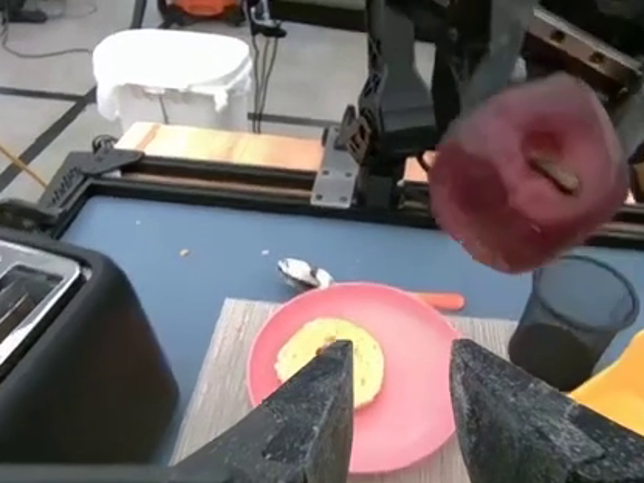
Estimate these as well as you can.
- Along the direction of approach, how far does the orange handle lie ahead of the tips?
A) 40.7 centimetres
B) 28.7 centimetres
- A
- Should the hand be moved left or right to match up with the orange handle?
A) right
B) left
- A
- How far should I advance the hand so its fingertips are level with the spoon?
A) 20.8 centimetres
B) 40.8 centimetres
- B
- to reach the spoon do the jaws go right?
A) No
B) Yes
- A
